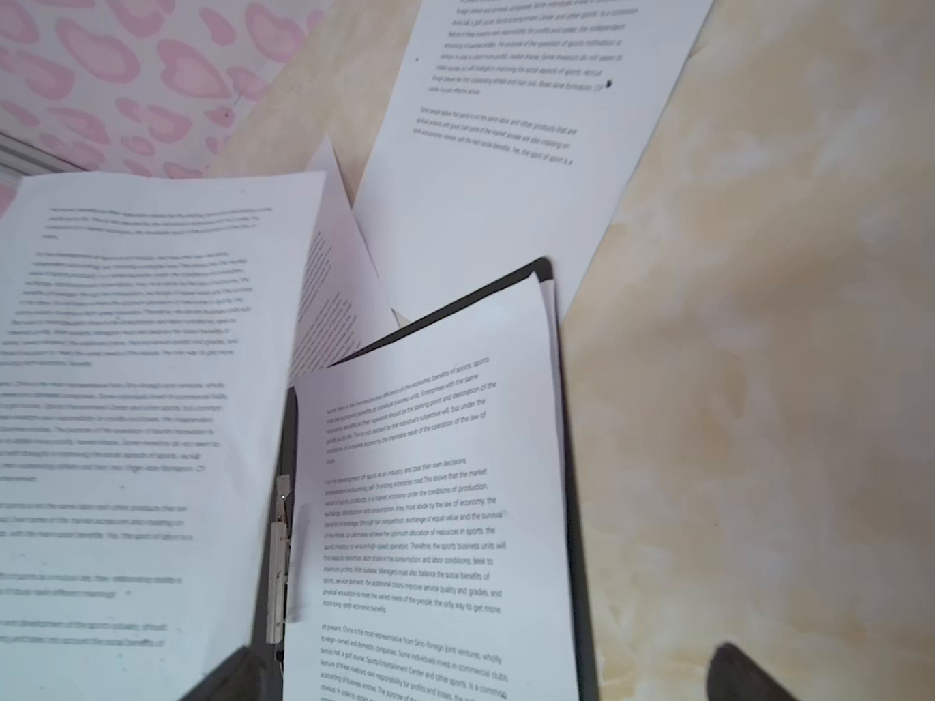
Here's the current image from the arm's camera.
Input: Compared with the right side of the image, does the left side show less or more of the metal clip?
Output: More.
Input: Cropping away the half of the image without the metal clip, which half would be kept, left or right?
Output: Left.
